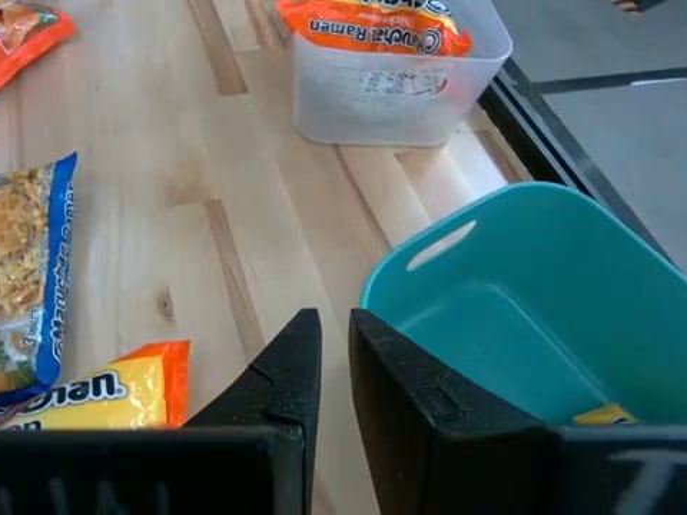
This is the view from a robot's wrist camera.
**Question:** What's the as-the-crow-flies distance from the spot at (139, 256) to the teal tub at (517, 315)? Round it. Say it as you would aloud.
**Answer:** twenty-three centimetres

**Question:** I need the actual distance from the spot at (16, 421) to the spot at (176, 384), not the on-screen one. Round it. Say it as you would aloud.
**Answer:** six centimetres

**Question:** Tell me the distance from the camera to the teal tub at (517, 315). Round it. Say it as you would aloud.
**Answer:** twenty-eight centimetres

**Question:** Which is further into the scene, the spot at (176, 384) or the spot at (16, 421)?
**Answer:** the spot at (176, 384)

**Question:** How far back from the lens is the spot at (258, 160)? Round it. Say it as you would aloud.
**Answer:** thirty-two centimetres

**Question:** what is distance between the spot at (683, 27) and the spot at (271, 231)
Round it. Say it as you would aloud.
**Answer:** two hundred seventy-six centimetres

